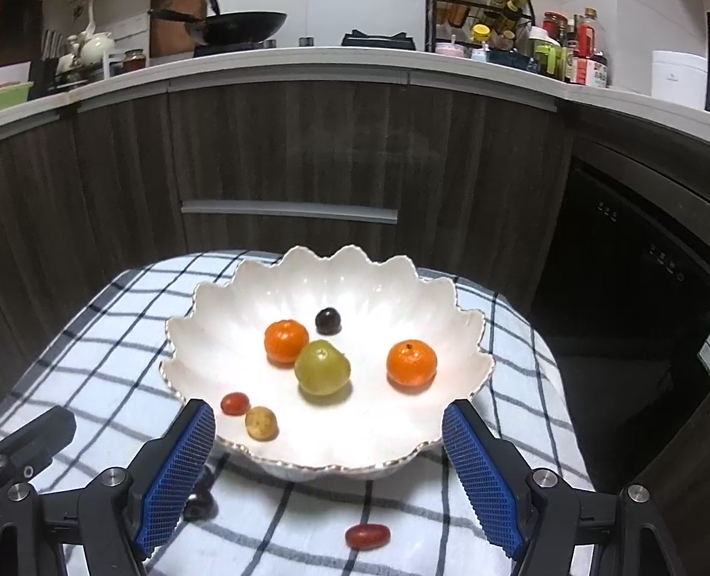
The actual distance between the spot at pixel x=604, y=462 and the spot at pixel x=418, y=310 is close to 50.0 cm.
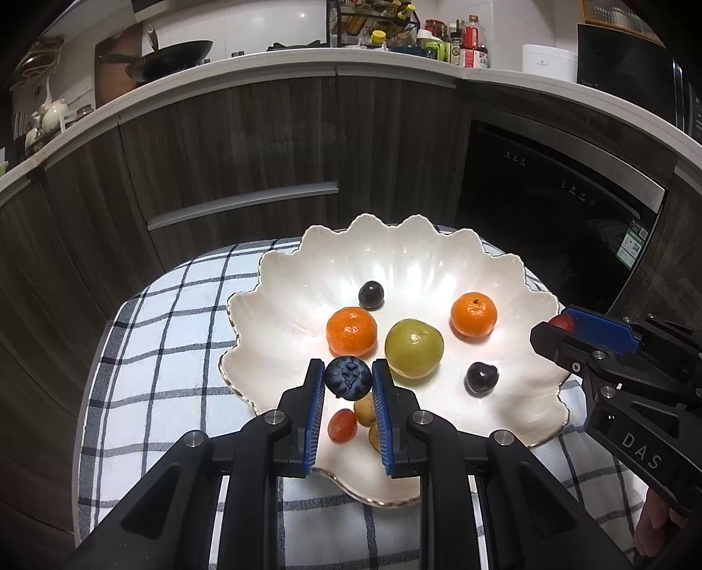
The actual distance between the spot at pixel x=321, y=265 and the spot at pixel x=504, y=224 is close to 59.9 cm.
